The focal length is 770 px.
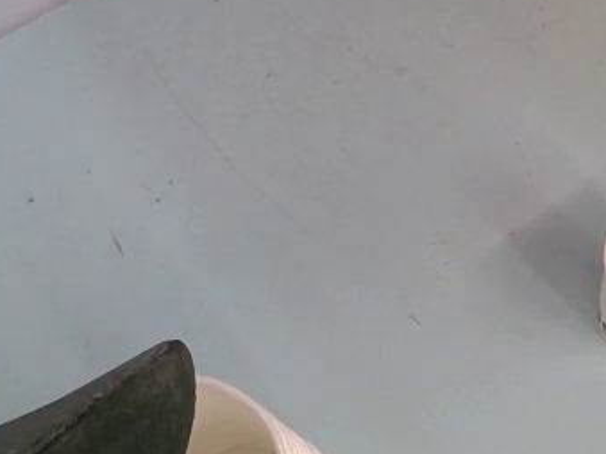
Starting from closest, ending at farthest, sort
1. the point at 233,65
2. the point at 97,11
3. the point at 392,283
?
the point at 392,283
the point at 233,65
the point at 97,11

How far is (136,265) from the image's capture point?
0.64 metres

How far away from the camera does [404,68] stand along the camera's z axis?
0.68 m

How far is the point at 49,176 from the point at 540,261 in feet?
1.38

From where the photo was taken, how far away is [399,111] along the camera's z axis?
66.3cm

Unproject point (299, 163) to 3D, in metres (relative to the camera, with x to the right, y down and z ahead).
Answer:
(0.000, -0.053, 0.658)

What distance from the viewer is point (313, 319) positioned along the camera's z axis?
59.2 centimetres

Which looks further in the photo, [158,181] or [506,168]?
[158,181]

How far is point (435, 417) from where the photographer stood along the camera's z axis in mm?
540

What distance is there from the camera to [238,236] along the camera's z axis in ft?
2.09

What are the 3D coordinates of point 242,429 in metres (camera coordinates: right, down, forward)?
(-0.028, 0.099, 0.379)

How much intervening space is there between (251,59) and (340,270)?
0.23 m

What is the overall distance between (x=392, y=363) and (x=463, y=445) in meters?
0.08

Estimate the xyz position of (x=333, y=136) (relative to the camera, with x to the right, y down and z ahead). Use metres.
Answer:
(0.028, -0.076, 0.664)

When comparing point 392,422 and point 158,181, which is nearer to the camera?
point 392,422

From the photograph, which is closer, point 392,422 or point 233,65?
point 392,422

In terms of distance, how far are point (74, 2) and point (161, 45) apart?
0.354 ft

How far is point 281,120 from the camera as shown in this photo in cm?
68.0

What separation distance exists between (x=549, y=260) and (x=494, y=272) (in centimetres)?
4.5

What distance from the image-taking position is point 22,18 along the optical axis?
784 millimetres

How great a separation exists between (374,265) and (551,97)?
0.22m

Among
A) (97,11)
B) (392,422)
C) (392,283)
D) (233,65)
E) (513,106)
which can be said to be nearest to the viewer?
(392,422)

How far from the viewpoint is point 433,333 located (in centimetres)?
56.9
